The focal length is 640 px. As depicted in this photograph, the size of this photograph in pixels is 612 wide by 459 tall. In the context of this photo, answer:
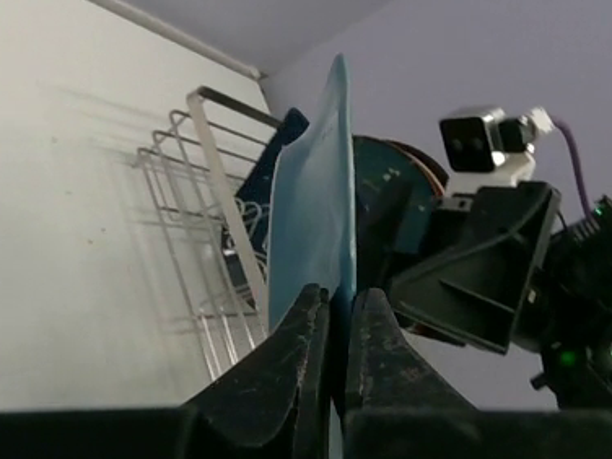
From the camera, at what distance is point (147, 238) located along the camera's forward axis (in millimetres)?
594

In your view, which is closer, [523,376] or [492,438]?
[492,438]

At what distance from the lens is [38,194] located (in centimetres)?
50.8

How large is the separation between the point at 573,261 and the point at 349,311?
12.57 inches

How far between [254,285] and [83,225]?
14.7 centimetres

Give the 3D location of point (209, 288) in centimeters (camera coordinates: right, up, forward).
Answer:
(-9.4, -5.8, 63.8)

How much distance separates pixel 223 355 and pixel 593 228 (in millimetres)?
358

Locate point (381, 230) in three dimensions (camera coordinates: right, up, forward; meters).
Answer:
(0.050, 0.000, 0.417)

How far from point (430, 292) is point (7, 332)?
27.9cm

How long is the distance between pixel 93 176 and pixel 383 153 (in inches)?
11.59

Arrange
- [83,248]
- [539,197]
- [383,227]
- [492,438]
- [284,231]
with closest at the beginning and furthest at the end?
[492,438] → [284,231] → [539,197] → [383,227] → [83,248]

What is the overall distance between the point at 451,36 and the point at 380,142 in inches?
13.02

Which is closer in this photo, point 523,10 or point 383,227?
point 383,227

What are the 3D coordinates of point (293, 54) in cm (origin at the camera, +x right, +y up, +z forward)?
(-1.8, 28.1, 102.6)

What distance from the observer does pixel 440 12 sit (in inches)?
36.71

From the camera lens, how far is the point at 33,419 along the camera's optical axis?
3.6 cm

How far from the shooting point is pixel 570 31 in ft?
2.753

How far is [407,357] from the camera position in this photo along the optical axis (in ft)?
0.307

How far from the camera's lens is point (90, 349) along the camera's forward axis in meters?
0.481

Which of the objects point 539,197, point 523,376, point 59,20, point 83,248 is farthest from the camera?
point 523,376

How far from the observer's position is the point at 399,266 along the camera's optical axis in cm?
41.5

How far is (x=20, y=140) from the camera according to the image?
516 mm

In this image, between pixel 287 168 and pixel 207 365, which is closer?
pixel 287 168
